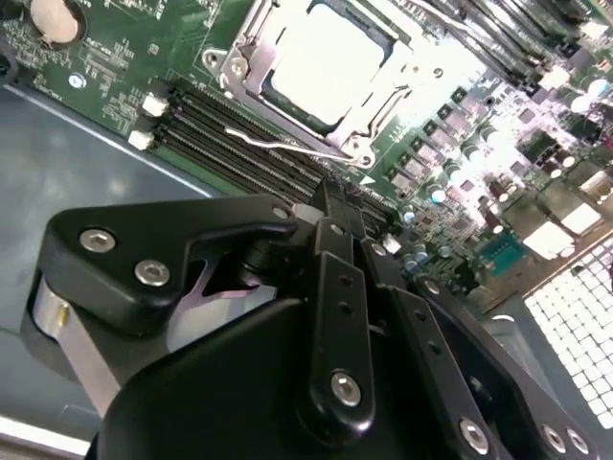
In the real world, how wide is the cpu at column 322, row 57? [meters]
~0.04 m
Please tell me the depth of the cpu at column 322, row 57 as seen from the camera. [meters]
~0.17 m
